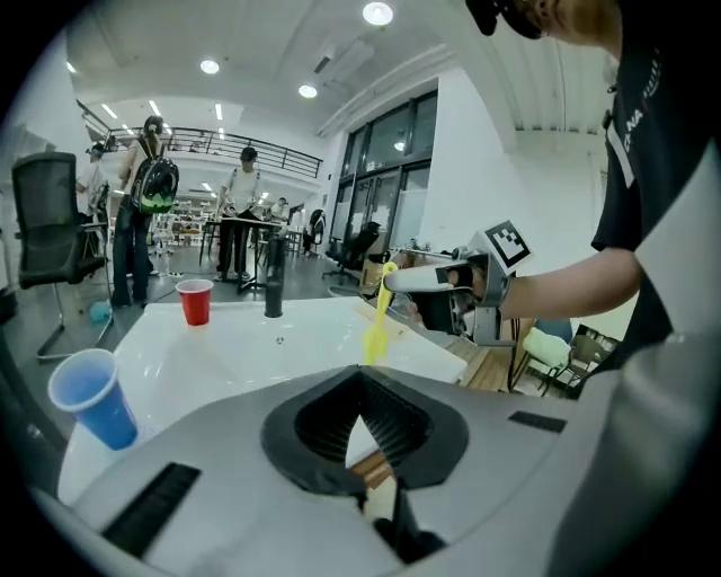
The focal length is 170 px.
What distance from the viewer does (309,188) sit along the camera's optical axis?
561.8cm

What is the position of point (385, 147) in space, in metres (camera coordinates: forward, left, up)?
(3.671, -0.717, 3.565)

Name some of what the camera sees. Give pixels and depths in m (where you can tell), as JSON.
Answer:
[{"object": "blue cup", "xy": [95, 394]}, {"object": "brush", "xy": [374, 334], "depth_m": 0.216}]

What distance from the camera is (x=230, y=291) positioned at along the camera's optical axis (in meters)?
1.574

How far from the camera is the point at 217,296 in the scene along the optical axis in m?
1.382

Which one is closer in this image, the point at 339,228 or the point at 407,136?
the point at 407,136

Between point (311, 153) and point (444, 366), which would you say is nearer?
point (444, 366)

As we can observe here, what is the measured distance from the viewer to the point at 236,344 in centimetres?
26.9

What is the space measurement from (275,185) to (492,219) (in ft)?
20.530

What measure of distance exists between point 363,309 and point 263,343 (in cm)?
30.0

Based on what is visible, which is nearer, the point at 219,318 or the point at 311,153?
the point at 219,318

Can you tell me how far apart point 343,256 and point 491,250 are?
2.645 metres

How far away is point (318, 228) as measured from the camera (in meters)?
5.103

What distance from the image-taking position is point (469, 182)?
1968 millimetres

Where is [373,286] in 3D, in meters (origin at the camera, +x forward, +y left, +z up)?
(2.242, -0.203, -0.026)

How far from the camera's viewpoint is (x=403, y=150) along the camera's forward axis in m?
3.184

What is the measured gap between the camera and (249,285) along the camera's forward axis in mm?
1787

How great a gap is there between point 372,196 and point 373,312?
4.205 meters
